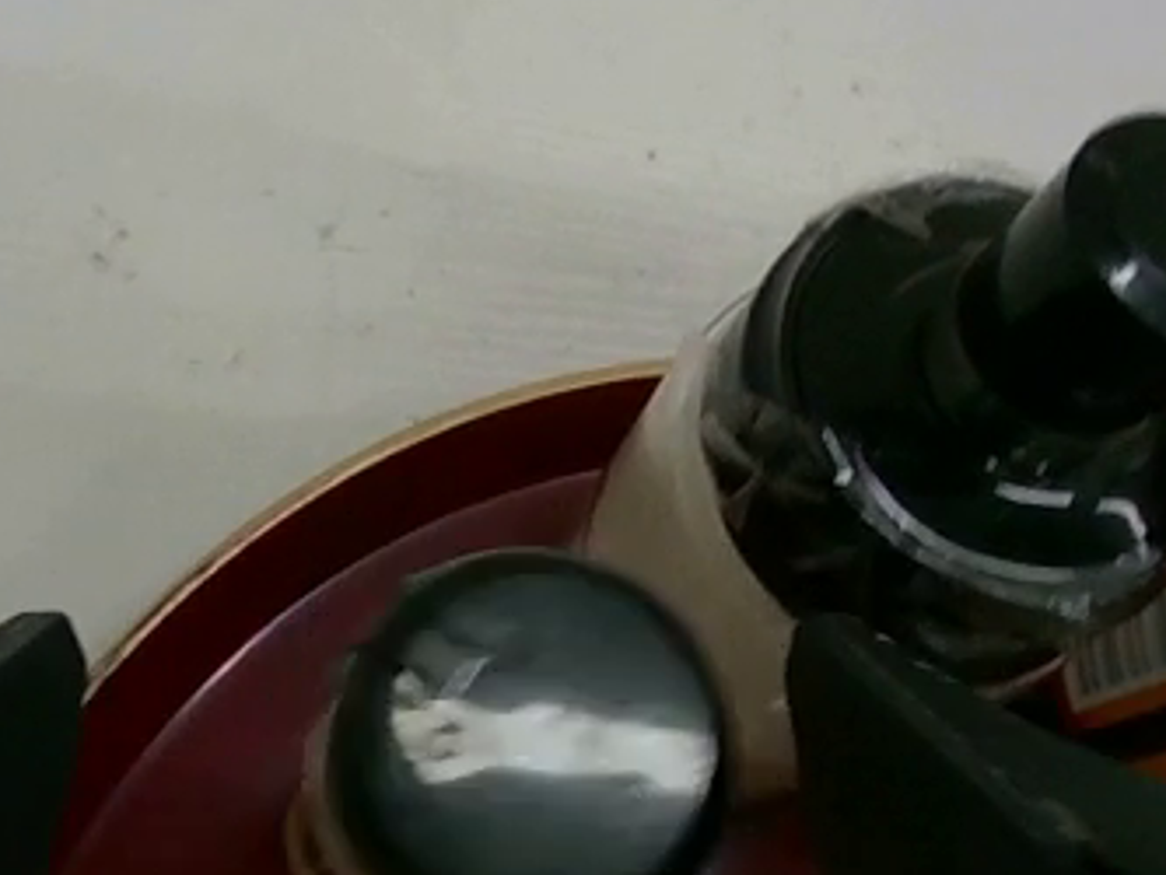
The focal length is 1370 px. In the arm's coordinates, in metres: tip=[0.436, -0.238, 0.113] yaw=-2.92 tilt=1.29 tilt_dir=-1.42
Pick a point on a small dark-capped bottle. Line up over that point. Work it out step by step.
Small dark-capped bottle: pixel (523, 750)
Spot straight below the gripper: (428, 647)
Offset right in the picture ≈ 0.007 m
Offset up in the picture ≈ -0.014 m
Picture right, in the arm's axes = (cos(yaw), sin(yaw)) = (cos(-2.92), sin(-2.92)) = (-0.976, -0.220)
Picture up, in the arm's axes = (-sin(yaw), cos(yaw)) = (0.220, -0.976)
Move = offset right × picture right + offset up × picture up = 0.007 × (-0.976, -0.220) + (-0.014) × (0.220, -0.976) = (-0.010, 0.012) m
Goal = tip + move = (0.436, -0.238) + (-0.010, 0.012) = (0.426, -0.226) m
Length of the move = √((-0.010)² + 0.012²) = 0.016 m
Lined up already (within 0.02 m)? 0.016 < 0.02, so yes
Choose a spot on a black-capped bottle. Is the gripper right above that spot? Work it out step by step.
Black-capped bottle: pixel (989, 425)
Spot straight below the gripper: (428, 647)
Offset right in the picture ≈ 0.054 m
Offset up in the picture ≈ 0.018 m
Picture right, in the arm's axes = (cos(yaw), sin(yaw)) = (cos(-2.92), sin(-2.92)) = (-0.976, -0.220)
Picture up, in the arm's axes = (-sin(yaw), cos(yaw)) = (0.220, -0.976)
Move = offset right × picture right + offset up × picture up = 0.054 × (-0.976, -0.220) + 0.018 × (0.220, -0.976) = (-0.049, -0.029) m
Goal = tip + move = (0.436, -0.238) + (-0.049, -0.029) = (0.387, -0.267) m
Length of the move = √((-0.049)² + (-0.029)²) = 0.057 m
Lined up (within 0.02 m)? 0.057 ≥ 0.02, so no
